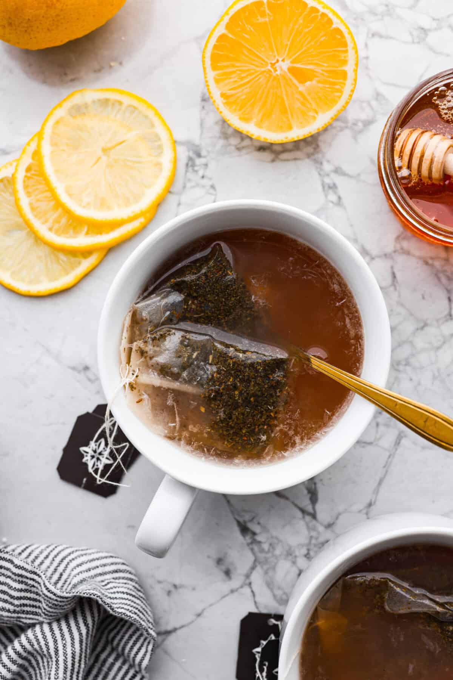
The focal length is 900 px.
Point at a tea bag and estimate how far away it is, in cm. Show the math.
Location: (208, 386)
Endpoints: (130, 364), (279, 406)
Size in pixels = sqrt((279 - 130)**2 + (406 - 364)**2) = 155 px
Real size ~ 5.6 cm
Distance from the camera = focal length * real size / size in pixels = 900 * 5.6 / 155 = 32.5 cm
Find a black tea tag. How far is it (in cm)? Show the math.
Location: (94, 455)
Endpoints: (96, 406), (97, 494)
Size in pixels = sqrt((97 - 96)**2 + (494 - 406)**2) = 88 px
Real size ~ 3.5 cm
Distance from the camera = focal length * real size / size in pixels = 900 * 3.5 / 88 = 35.8 cm
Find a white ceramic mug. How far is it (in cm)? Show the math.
Location: (209, 470)
Endpoints: (163, 554), (290, 209)
Size in pixels = sqrt((290 - 163)**2 + (554 - 209)**2) = 368 px
Real size ~ 12.5 cm
Distance from the camera = focal length * real size / size in pixels = 900 * 12.5 / 368 = 30.6 cm
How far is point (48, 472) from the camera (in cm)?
35.8
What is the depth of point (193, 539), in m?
0.355
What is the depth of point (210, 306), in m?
0.322
